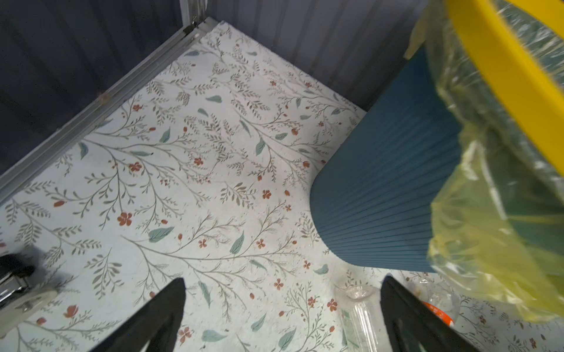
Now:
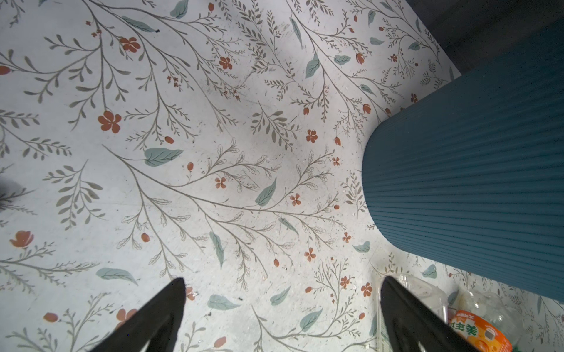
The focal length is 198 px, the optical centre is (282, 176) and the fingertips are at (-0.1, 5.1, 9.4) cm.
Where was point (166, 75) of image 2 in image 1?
[159, 179]
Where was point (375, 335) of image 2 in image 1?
[347, 344]
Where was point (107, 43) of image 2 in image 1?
[121, 170]
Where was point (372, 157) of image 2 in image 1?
[316, 198]
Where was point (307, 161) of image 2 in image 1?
[265, 213]
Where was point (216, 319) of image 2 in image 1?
[209, 350]
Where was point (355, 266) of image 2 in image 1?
[319, 287]
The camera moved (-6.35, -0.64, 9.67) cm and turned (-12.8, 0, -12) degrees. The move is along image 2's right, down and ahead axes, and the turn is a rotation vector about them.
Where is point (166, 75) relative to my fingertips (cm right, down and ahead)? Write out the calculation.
Same point in image 1: (159, 179)
Lens distortion: small, but non-square pixels can throw off triangulation
Depth ≈ 20.2 cm
Right of the camera ≈ -11.8 cm
Down from the camera ≈ -9.7 cm
Offset = (right, down, depth) − fingertips = (-11.8, -9.7, 20.2) − (-0.1, 5.1, 9.4) = (-11.7, -14.8, 10.8) cm
Would closing now pinch that exact spot? no
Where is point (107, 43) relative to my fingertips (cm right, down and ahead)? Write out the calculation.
Same point in image 1: (121, 170)
Lens distortion: small, but non-square pixels can throw off triangulation
Depth ≈ 18.7 cm
Right of the camera ≈ -16.6 cm
Down from the camera ≈ -11.8 cm
Offset = (right, down, depth) − fingertips = (-16.6, -11.8, 18.7) − (-0.1, 5.1, 9.4) = (-16.5, -16.9, 9.3) cm
Would closing now pinch that exact spot? no
